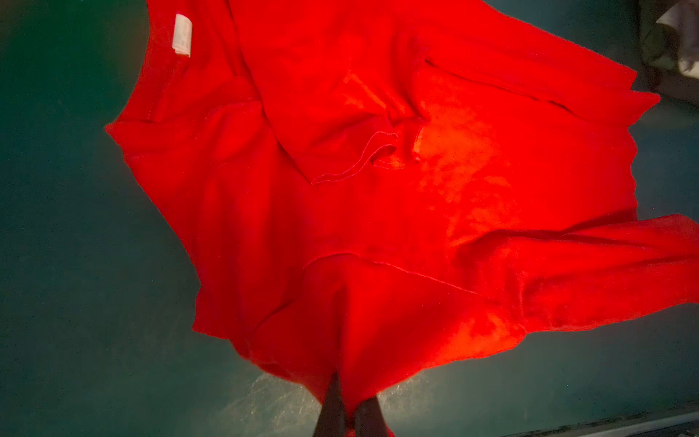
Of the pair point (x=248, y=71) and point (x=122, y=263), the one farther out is point (x=248, y=71).
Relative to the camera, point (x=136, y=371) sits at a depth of six inches.
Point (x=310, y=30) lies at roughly eight inches from the camera.
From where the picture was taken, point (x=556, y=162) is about eleven inches away.
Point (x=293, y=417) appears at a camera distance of seven inches.
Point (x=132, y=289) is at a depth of six inches.
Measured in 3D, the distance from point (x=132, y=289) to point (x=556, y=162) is seventeen inches.
